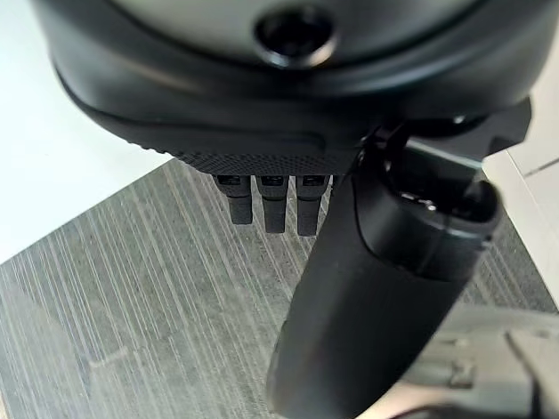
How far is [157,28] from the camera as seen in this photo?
0.150 feet

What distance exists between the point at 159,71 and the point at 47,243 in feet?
2.765

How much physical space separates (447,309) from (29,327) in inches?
35.60

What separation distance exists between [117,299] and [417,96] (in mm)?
731

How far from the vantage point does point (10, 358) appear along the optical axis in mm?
650

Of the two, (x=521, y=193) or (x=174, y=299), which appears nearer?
(x=521, y=193)

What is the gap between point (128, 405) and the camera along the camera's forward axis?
0.574m

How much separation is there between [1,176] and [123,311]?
36.0 centimetres

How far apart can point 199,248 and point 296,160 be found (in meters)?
0.584

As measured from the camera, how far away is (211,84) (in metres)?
0.050

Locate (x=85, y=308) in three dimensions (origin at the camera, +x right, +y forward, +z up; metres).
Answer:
(-0.445, 0.633, -0.227)

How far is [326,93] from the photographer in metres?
0.049

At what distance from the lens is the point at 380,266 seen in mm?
58

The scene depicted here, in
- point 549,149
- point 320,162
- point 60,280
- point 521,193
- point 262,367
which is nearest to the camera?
point 320,162

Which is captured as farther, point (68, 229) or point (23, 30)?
point (68, 229)

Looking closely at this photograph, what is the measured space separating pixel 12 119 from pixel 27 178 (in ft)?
0.557

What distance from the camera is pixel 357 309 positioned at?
6.7 cm

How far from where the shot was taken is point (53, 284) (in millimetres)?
659

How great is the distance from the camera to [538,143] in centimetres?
34.7

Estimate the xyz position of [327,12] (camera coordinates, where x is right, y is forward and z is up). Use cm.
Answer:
(0.8, 4.3, 3.1)

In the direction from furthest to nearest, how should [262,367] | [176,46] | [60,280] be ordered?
1. [60,280]
2. [262,367]
3. [176,46]

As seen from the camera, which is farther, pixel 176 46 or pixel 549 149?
pixel 549 149

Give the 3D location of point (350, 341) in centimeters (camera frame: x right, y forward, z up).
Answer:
(2.0, 7.4, -3.8)
